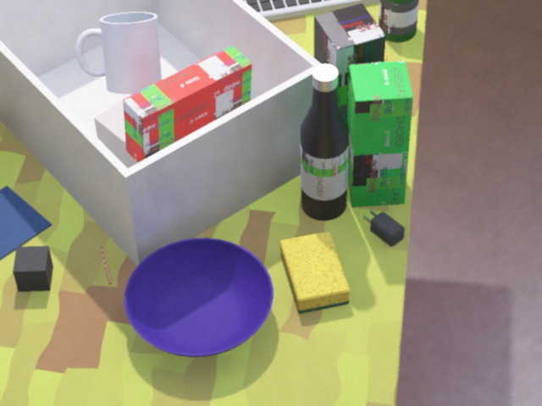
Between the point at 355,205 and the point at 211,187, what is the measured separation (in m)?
0.198

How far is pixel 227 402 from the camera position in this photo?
1475mm

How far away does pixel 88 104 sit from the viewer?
1.812m

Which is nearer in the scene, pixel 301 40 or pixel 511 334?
pixel 301 40

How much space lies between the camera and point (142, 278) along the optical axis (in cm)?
156.2

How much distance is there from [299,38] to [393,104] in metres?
0.399

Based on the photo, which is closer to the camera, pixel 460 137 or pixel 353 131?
pixel 353 131

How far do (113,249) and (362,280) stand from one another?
31.9 centimetres

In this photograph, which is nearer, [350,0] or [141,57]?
[141,57]

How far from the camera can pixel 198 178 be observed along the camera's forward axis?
62.00 inches

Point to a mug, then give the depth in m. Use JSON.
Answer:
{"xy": [125, 52], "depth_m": 1.684}

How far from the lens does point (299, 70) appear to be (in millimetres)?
1643

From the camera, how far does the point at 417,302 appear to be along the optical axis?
7.977 feet

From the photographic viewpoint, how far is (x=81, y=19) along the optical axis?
6.041ft

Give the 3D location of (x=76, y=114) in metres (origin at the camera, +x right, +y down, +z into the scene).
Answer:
(-0.273, -0.124, 1.799)

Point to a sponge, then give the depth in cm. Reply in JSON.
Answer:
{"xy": [314, 272], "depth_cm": 156.4}

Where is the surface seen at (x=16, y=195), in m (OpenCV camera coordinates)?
(-0.338, -0.010, 1.697)

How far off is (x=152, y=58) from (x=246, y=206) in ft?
0.772

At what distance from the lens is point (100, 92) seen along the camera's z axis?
1828 mm
